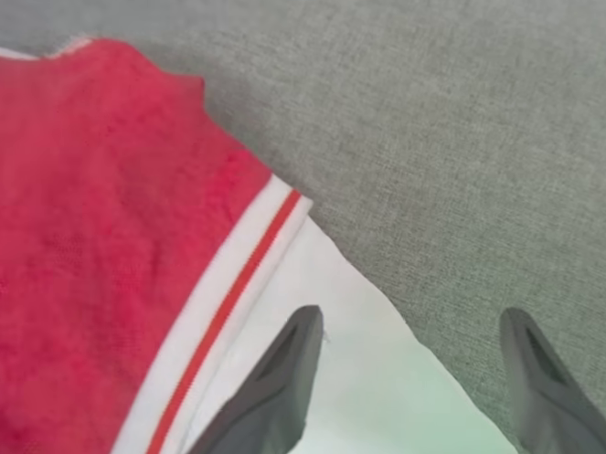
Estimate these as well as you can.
What is the depth value of pixel x=494, y=235? 0.16 m.
Camera distance of pixel x=182, y=49? 0.19 m.
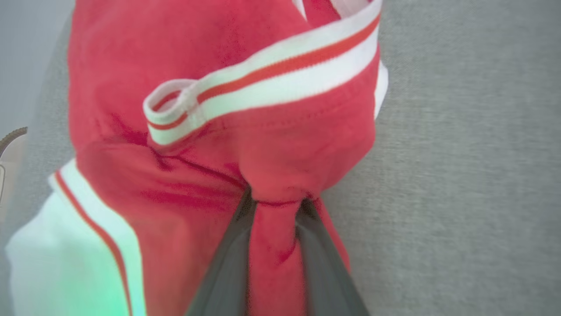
What is the depth value of pixel x=413, y=149? 0.13 m.
Camera distance of pixel x=417, y=54? 0.15 m.
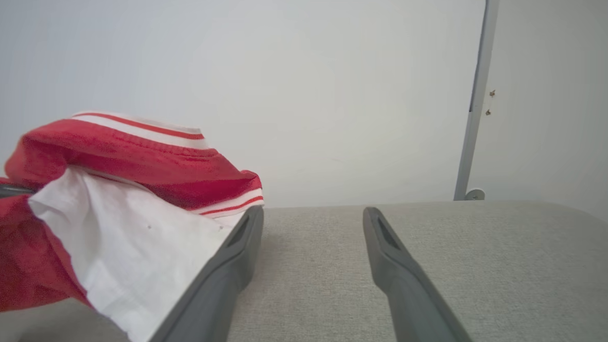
What is the depth value of the garment at x=110, y=159? 0.17 m.
Camera distance of the bare worktop at x=315, y=272? 0.27 m.
